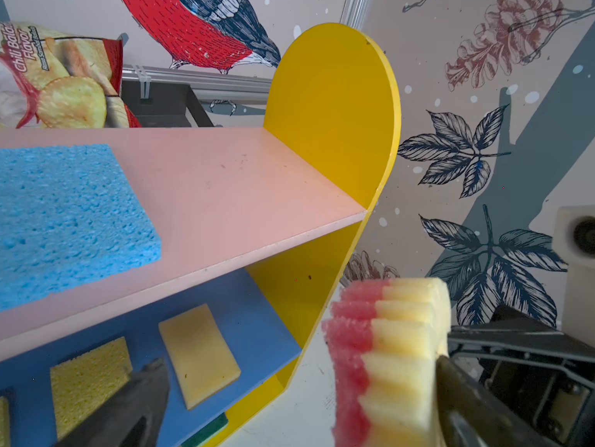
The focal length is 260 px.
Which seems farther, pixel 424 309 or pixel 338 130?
pixel 338 130

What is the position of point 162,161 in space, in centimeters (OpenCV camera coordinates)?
(-12.5, -5.4, 24.1)

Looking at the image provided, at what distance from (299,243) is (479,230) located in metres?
0.48

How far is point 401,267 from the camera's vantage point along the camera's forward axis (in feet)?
2.25

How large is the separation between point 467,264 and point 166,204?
603 mm

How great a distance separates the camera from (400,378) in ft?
0.26

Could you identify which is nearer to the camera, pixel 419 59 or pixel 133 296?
pixel 133 296

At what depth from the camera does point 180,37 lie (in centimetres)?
42.6

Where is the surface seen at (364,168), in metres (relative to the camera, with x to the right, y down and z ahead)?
(0.068, -0.053, 0.264)

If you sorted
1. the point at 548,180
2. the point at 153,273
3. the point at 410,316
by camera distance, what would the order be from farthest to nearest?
the point at 548,180 → the point at 153,273 → the point at 410,316

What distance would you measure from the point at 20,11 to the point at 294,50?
330 millimetres

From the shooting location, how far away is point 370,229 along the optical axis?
72.4 centimetres

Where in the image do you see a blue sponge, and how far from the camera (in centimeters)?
[48,225], 13.8 centimeters

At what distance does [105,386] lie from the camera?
313mm

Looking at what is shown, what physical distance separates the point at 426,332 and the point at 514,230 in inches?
21.59

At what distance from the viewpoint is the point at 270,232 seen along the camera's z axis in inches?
8.07

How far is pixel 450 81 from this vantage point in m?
0.49

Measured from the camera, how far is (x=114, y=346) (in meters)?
0.35
